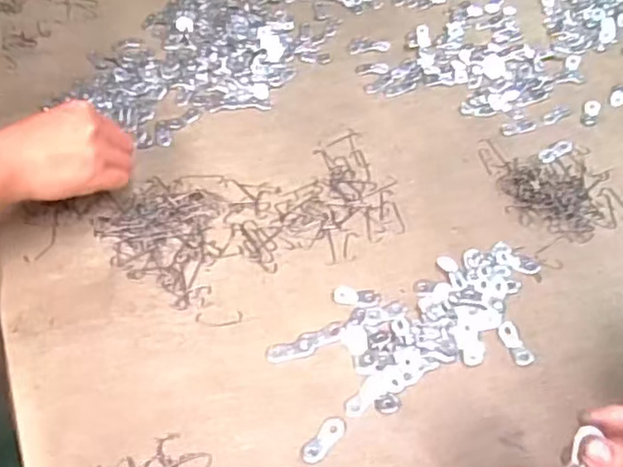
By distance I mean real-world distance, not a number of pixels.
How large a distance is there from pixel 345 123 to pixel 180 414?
347 millimetres

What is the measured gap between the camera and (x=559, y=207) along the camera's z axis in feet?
1.953

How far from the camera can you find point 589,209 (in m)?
0.599

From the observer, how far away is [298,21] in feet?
2.564

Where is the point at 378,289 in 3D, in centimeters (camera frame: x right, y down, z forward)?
(5.8, 4.8, 54.8)

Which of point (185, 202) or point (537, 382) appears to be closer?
point (537, 382)

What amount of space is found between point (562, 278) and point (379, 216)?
0.172 meters

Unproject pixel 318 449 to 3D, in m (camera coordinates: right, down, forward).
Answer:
(0.005, 0.156, 0.458)

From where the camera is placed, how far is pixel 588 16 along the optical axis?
0.793m

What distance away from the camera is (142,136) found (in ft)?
2.152

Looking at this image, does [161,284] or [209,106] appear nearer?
[161,284]

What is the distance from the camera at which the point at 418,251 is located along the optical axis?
1.875ft

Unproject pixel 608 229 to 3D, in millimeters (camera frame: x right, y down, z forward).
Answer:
(275, -3, 585)

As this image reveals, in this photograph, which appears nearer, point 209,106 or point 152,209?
point 152,209

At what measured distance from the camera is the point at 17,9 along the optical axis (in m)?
0.793

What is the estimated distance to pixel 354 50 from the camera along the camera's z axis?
752 mm

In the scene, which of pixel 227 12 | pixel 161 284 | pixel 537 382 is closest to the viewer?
pixel 537 382

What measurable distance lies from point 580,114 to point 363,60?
248 millimetres

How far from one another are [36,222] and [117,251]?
8.5 cm

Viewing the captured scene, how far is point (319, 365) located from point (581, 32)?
0.547 metres

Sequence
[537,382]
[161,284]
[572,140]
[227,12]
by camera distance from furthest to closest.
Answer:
[227,12], [572,140], [161,284], [537,382]

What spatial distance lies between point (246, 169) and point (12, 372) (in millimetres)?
275

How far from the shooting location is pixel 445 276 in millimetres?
553
